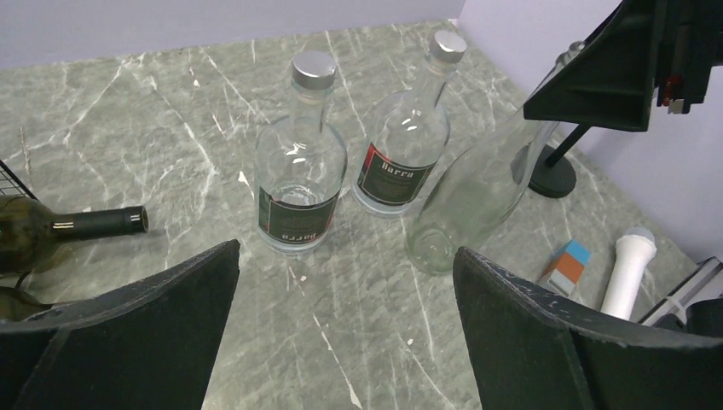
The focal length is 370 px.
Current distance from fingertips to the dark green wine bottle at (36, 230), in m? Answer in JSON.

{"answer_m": 0.347}

